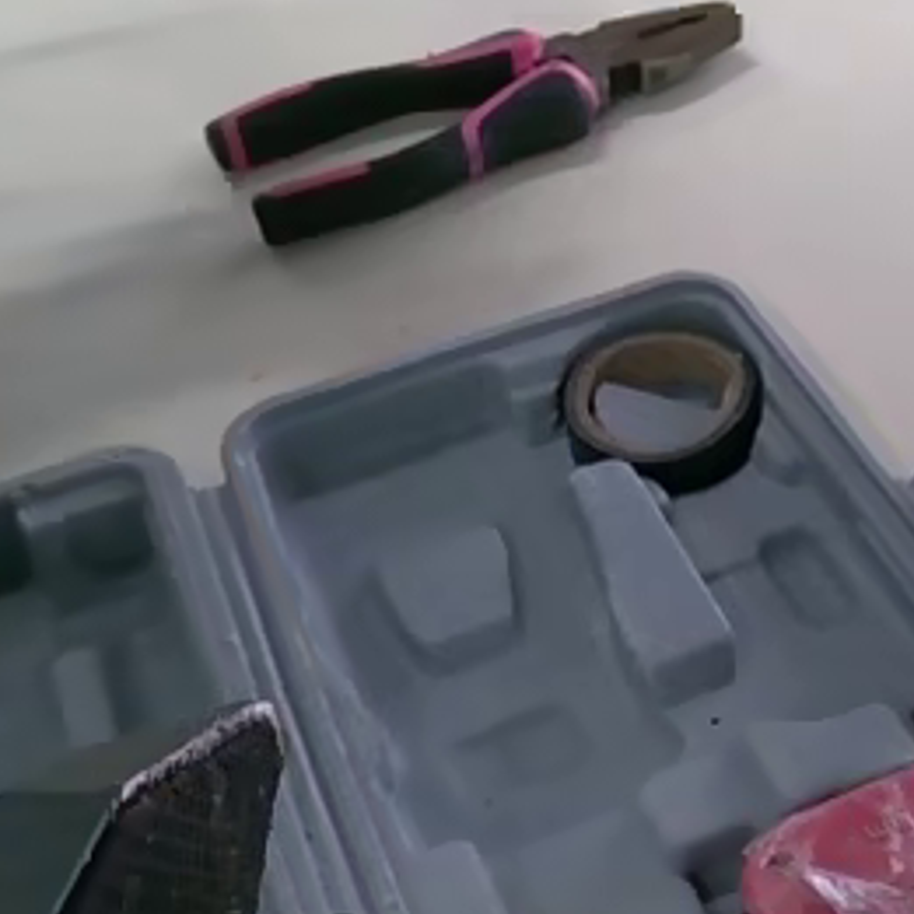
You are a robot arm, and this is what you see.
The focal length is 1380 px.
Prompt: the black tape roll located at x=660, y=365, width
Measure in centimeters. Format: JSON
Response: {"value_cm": 4.3}

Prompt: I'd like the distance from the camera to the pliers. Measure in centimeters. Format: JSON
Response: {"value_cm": 37.2}

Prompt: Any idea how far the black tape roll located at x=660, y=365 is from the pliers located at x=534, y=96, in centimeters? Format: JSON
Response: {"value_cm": 11.2}

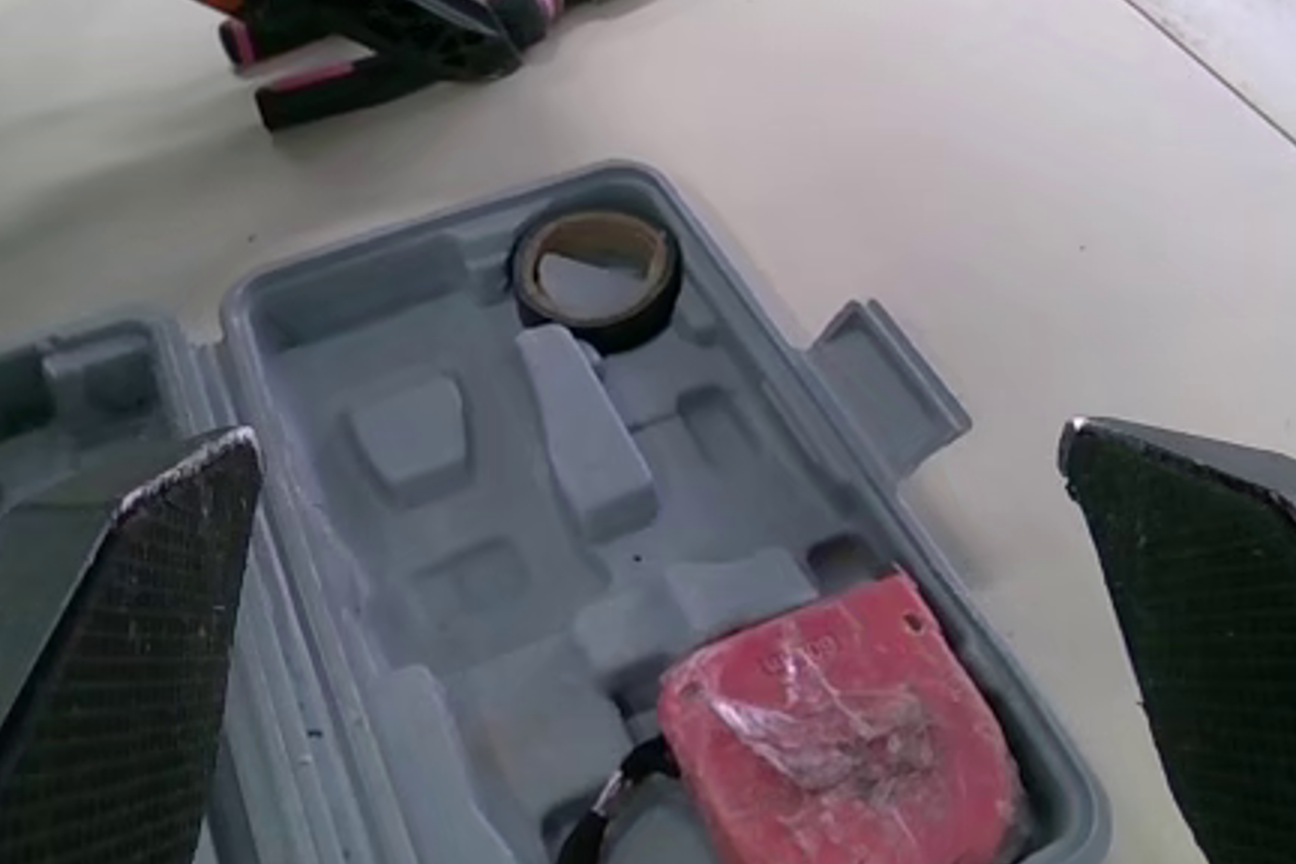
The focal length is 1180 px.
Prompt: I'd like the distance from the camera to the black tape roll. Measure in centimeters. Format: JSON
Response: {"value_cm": 30.8}

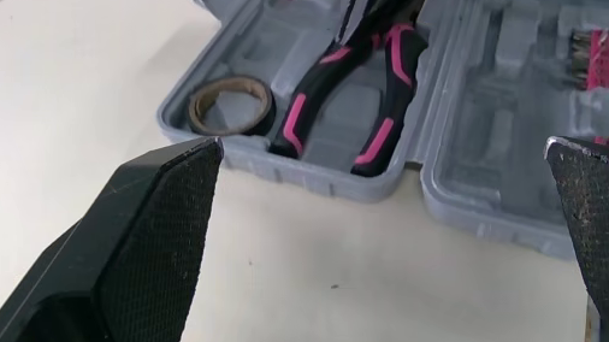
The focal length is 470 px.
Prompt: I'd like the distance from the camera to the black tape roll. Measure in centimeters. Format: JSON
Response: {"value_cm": 24.2}

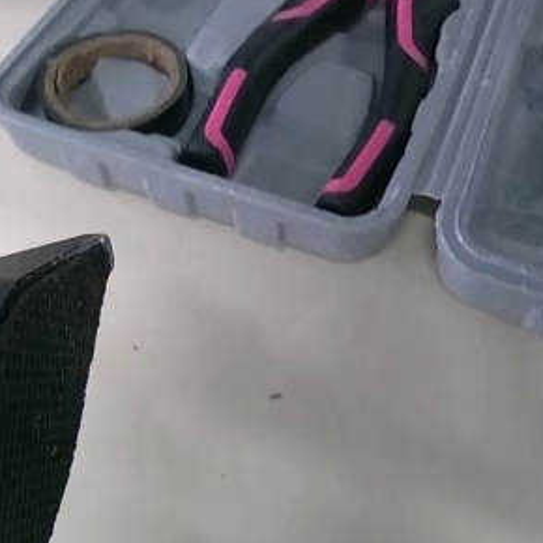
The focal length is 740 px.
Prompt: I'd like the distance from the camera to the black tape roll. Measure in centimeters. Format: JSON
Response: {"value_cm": 21.9}

